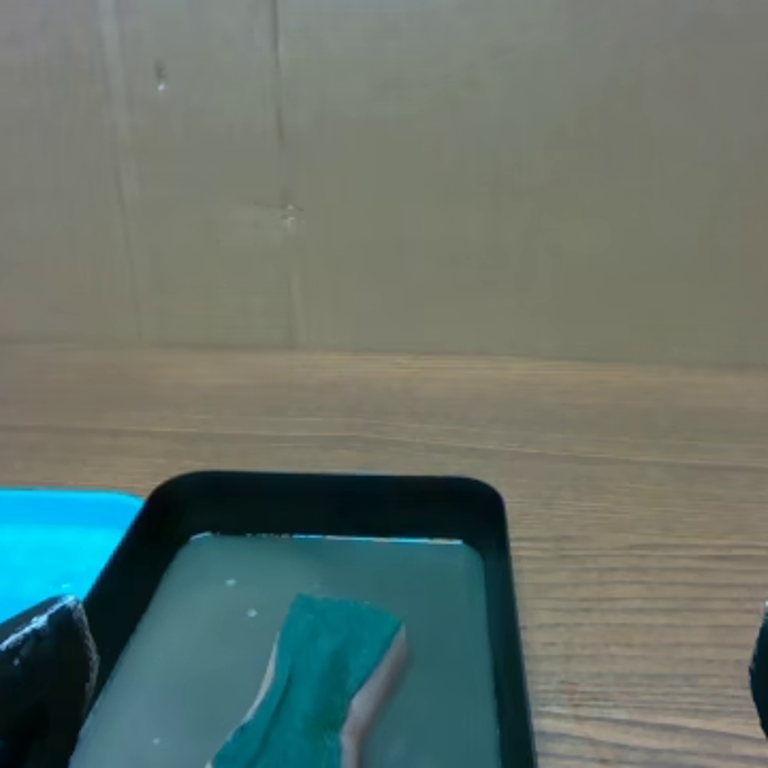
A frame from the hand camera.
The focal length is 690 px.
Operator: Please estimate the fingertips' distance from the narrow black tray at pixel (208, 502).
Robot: 31.9 cm
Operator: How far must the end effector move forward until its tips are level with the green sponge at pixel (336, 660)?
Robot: 13.9 cm
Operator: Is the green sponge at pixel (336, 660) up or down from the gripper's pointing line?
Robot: down
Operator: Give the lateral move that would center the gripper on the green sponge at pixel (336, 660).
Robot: 3.5 cm to the left
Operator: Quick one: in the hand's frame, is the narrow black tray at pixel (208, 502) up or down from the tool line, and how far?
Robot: 15.2 cm down
